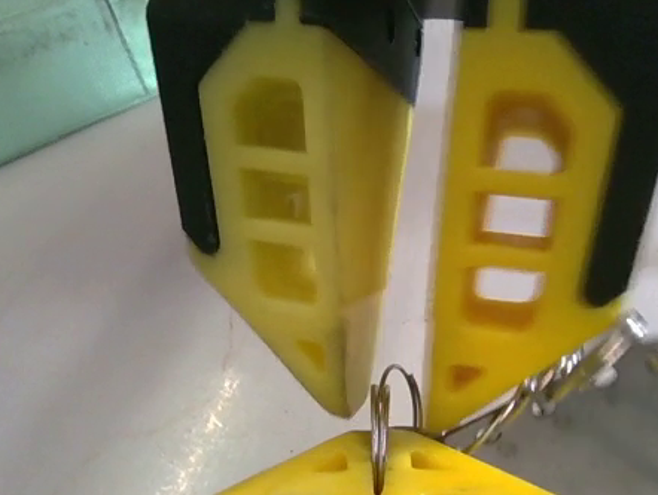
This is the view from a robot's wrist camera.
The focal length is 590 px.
Depth ordering question: the spot at (545, 254) in front of the spot at (407, 361) relative to the camera?
Answer:
Yes.
Tell me the distance from the camera to the spot at (420, 461).
Answer:
8.1 centimeters.
For my depth test, please say which of the spot at (276, 258) and the spot at (191, 409) is the farther object.
Answer:
The spot at (191, 409).
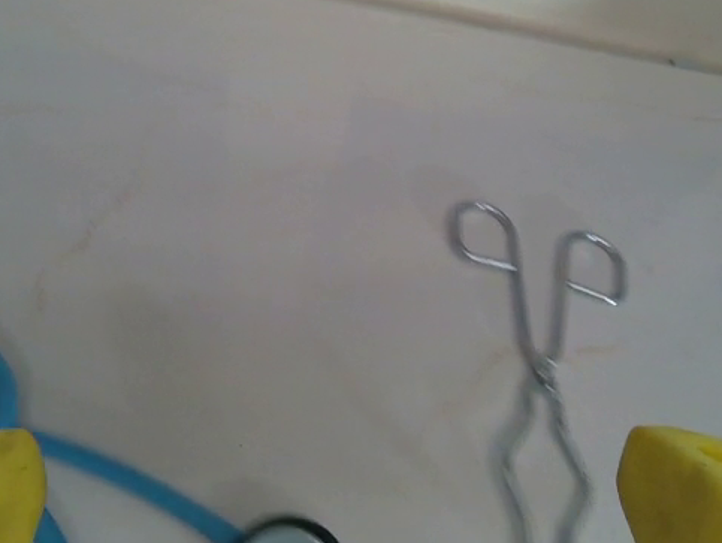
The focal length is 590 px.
Depth ordering question: the spot at (624, 247) in front of the steel scissor-like forceps near (538, 361) relative to the camera?
Answer:
No.
Tell me the distance from the camera to the spot at (14, 489).
Answer:
8.5 centimeters.
For my depth test, please say which of the spot at (150, 274) and the spot at (691, 228) is the farther object.
Answer:
The spot at (691, 228).
